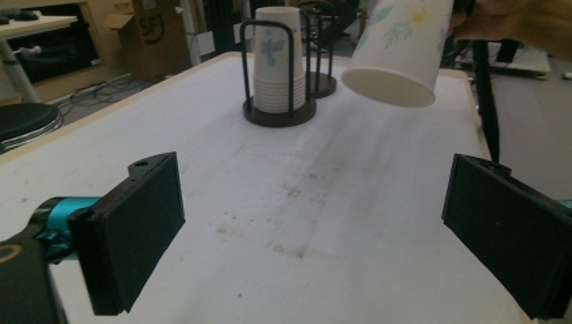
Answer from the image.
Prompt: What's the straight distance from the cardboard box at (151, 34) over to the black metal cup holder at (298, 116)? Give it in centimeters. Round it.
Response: 234 centimeters.

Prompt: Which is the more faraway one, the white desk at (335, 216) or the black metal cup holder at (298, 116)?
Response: The black metal cup holder.

